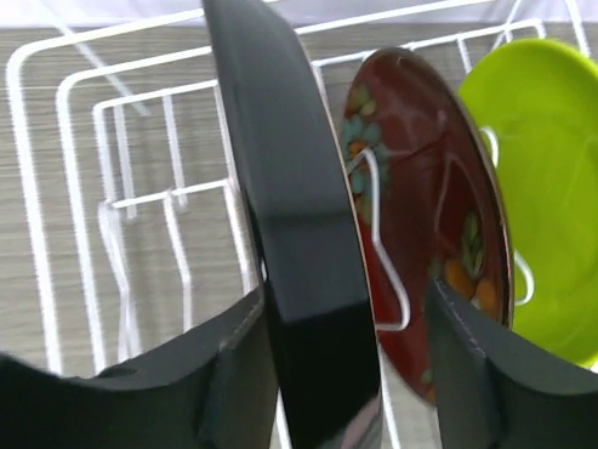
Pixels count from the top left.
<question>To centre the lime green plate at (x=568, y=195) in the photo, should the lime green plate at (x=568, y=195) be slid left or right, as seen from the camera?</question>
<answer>left</answer>
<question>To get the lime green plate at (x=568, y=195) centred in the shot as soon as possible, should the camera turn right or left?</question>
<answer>right</answer>
